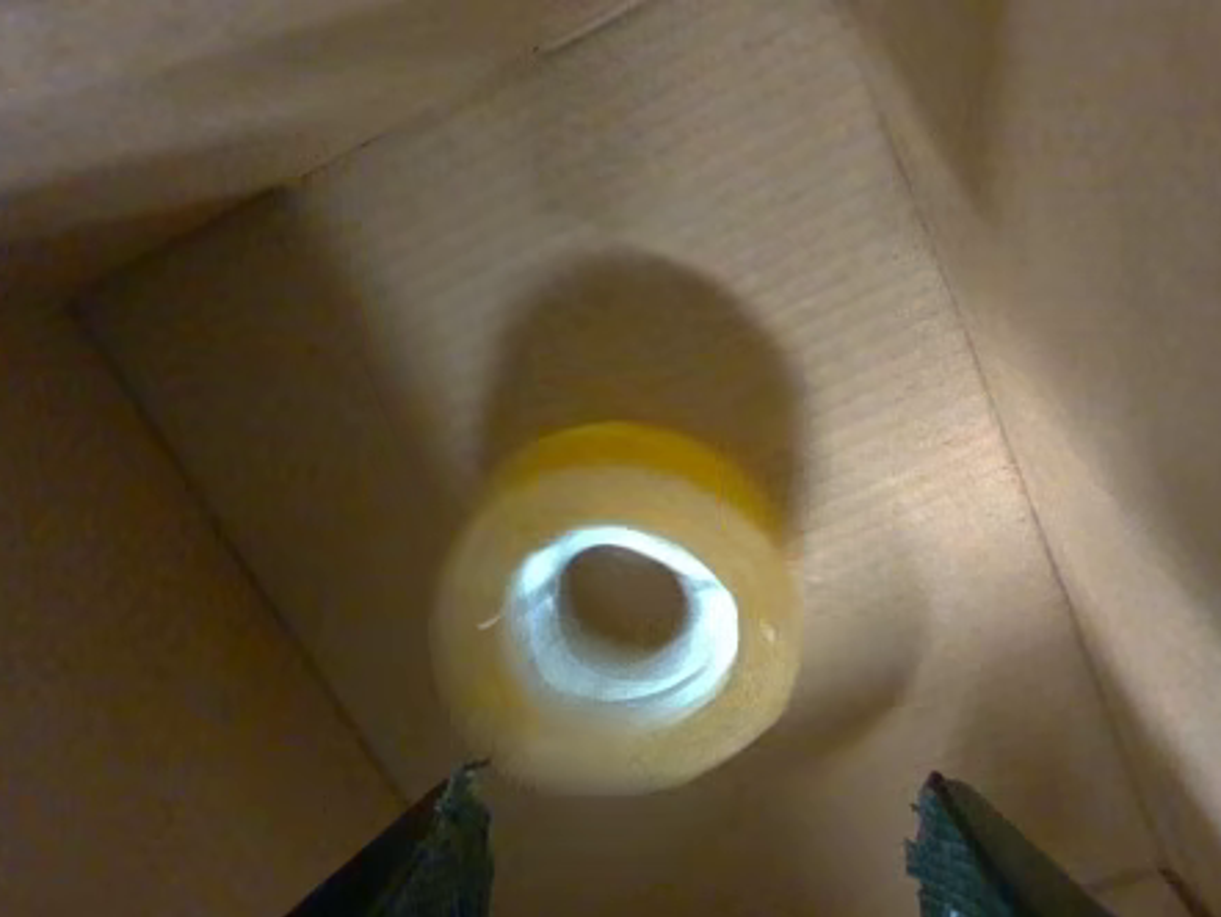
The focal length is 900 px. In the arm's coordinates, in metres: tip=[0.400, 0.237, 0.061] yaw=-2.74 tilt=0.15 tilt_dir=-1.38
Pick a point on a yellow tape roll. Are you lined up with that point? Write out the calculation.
Yellow tape roll: at (609, 702)
Going straight down, the gripper lands at: (698, 606)
Error right in the image ≈ -0.015 m
Error up in the image ≈ -0.018 m
Image right, in the arm's axes = (cos(yaw), sin(yaw)) = (cos(-2.74), sin(-2.74)) = (-0.920, -0.391)
Image up, in the arm's axes = (-sin(yaw), cos(yaw)) = (0.391, -0.920)
Move = error right · image right + error up · image up = -0.015 · (-0.920, -0.391) + (-0.018) · (0.391, -0.920) = (0.007, 0.022) m
Goal = tip + move = (0.400, 0.237) + (0.007, 0.022) = (0.407, 0.259) m
Length of the move = √(0.007² + 0.022²) = 0.023 m
Lined up (within 0.02 m)? 0.023 ≥ 0.02, so no
